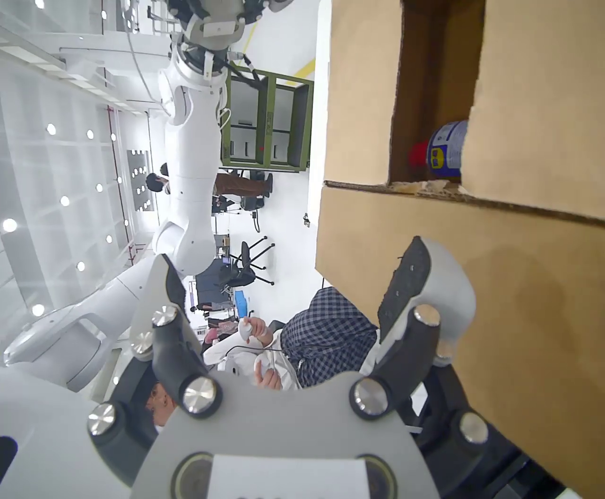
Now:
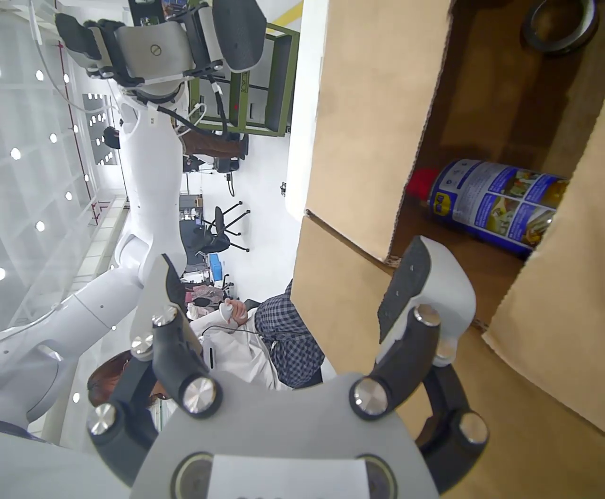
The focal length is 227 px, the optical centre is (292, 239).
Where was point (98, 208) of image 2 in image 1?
[134, 250]
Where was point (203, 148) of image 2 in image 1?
[232, 188]
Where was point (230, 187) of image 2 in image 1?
[256, 224]
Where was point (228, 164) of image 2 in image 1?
[254, 202]
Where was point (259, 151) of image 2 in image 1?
[282, 188]
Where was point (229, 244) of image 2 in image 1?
[255, 277]
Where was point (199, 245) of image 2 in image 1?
[226, 279]
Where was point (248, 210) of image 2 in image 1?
[273, 244]
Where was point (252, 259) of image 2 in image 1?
[277, 293]
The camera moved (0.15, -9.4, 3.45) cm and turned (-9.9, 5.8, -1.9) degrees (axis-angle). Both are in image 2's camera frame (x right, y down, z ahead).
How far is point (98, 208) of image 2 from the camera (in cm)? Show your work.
In image 1: (134, 250)
Lens distortion: small
Without the rotation = (134, 250) rotated by (9.9, -5.8, 1.9) degrees = (96, 204)
Parallax in y = 204 - 208 = -4 px, too small to triangulate
Depth by eye ≈ 538.0 cm
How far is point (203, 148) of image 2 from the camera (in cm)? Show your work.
In image 1: (232, 188)
Lens distortion: small
Without the rotation = (232, 188) rotated by (9.9, -5.8, 1.9) degrees = (205, 139)
Parallax in y = 139 - 148 = -9 px, too small to triangulate
Depth by eye ≈ 263.2 cm
